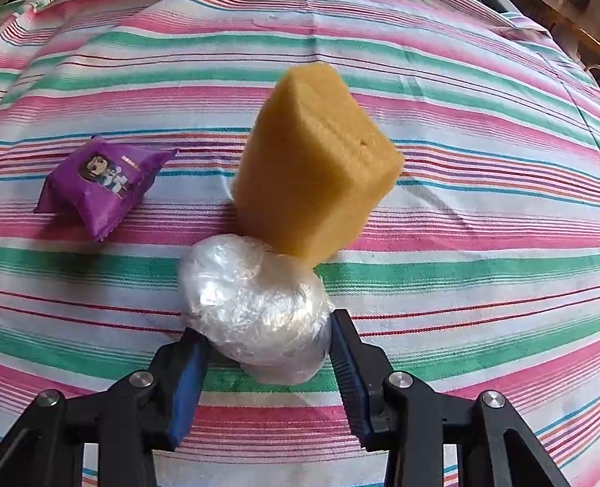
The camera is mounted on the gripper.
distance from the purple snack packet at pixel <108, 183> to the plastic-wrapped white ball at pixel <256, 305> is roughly three inches
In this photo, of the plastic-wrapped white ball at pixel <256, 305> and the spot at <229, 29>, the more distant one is the spot at <229, 29>.
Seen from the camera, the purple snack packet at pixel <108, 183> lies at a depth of four inches.
